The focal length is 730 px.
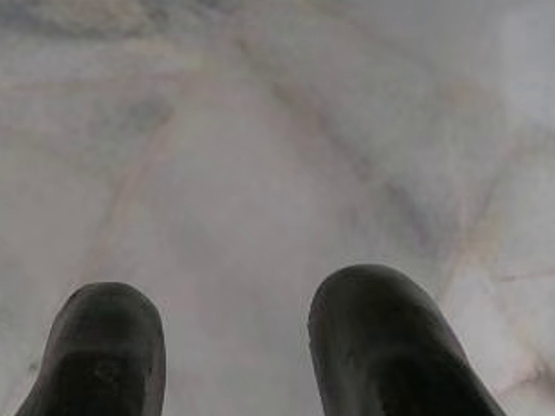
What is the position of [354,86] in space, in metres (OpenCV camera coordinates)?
(0.073, -0.117, 0.736)

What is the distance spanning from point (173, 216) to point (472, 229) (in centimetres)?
28.4

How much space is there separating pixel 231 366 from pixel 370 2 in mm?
387

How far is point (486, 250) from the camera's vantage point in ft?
2.34

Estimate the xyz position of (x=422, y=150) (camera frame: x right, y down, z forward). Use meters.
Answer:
(0.137, -0.053, 0.729)

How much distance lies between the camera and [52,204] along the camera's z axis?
67.3 cm

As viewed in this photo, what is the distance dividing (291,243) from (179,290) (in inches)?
4.53

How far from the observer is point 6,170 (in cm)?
67.5

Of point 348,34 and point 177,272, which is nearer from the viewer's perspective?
point 177,272

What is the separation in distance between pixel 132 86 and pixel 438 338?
2.149 ft

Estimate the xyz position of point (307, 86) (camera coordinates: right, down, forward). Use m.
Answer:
(0.028, -0.117, 0.730)

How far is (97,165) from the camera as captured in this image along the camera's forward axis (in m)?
0.69

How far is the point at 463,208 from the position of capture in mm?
721

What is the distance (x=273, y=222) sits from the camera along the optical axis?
69.6cm

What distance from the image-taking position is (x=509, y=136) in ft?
2.44

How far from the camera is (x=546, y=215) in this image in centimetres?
72.9

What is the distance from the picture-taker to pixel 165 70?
0.72 metres

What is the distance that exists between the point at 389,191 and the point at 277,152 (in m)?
0.11

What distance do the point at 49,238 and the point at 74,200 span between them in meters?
0.04
